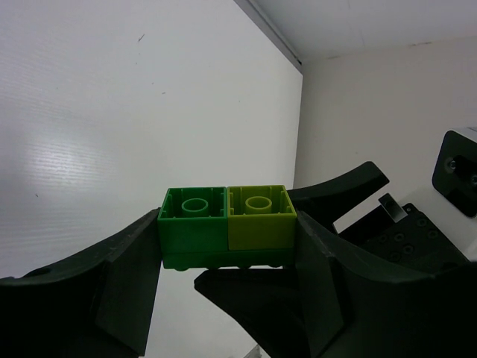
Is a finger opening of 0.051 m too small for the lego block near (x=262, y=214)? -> nope
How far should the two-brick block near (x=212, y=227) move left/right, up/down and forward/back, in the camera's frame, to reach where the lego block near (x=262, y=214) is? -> right 0.022 m; up 0.006 m; forward 0.001 m
